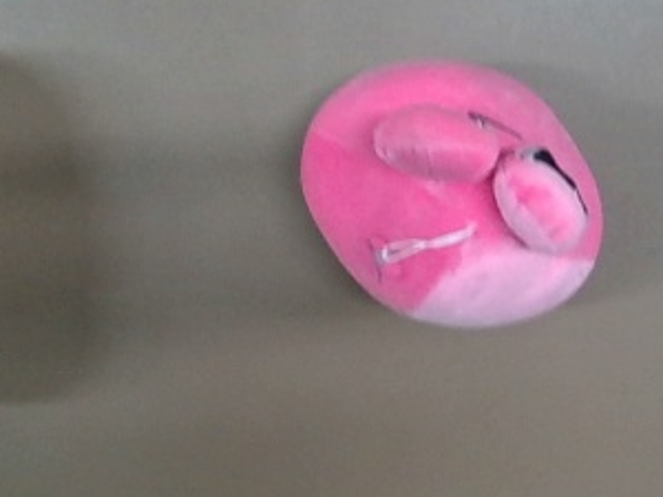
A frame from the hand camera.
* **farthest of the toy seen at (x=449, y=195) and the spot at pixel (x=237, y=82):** the spot at pixel (x=237, y=82)
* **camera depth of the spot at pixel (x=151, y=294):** 63 centimeters
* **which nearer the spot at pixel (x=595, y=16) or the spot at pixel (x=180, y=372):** the spot at pixel (x=595, y=16)
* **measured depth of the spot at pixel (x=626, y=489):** 61 centimeters
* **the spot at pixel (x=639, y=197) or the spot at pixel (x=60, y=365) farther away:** the spot at pixel (x=60, y=365)
